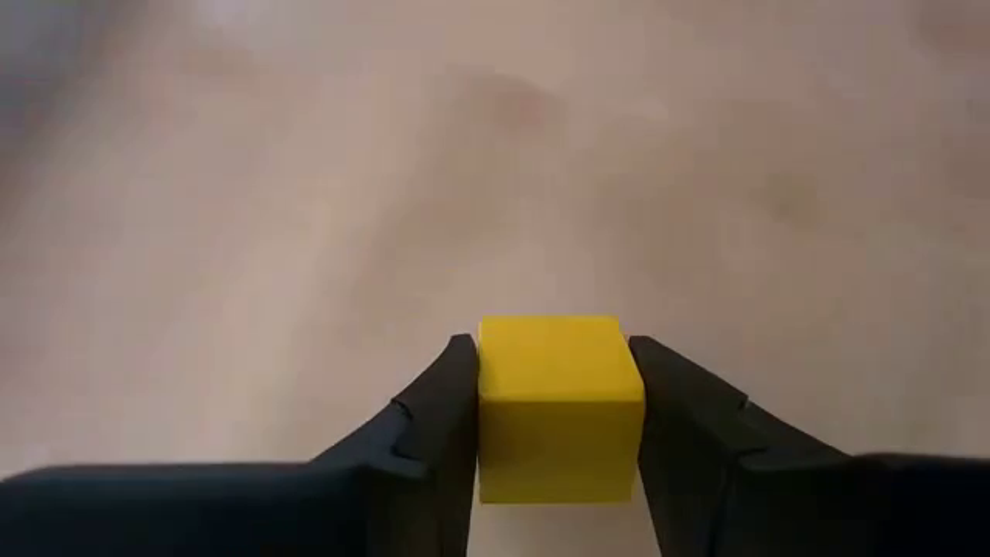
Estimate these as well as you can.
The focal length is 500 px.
### Please report the distance between the lens and the small yellow cube.
A) 84 mm B) 48 mm
A

### Set the gripper width for the small yellow cube: how wide is it?
A) 28 mm B) 48 mm
A

